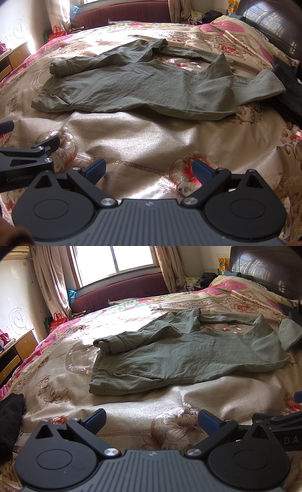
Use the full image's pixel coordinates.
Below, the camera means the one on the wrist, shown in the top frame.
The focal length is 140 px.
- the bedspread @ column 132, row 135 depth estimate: 7.6 inches.
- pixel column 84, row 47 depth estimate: 21.7 inches.
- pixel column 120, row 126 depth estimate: 8.0 inches.
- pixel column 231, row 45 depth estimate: 21.9 inches.
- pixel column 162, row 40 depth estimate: 16.6 inches.
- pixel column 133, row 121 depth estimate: 8.2 inches.
